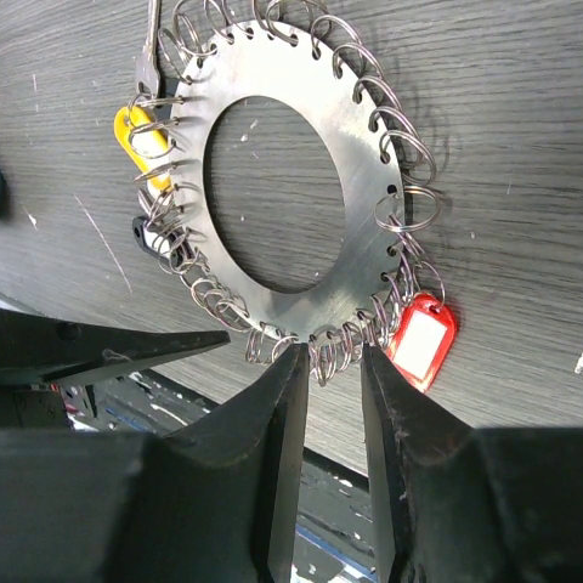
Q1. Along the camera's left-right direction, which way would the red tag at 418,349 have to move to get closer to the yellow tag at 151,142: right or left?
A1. left

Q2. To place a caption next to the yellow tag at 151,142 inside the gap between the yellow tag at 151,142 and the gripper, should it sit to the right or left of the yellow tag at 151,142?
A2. right

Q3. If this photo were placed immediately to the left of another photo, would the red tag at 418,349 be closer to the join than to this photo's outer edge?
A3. yes

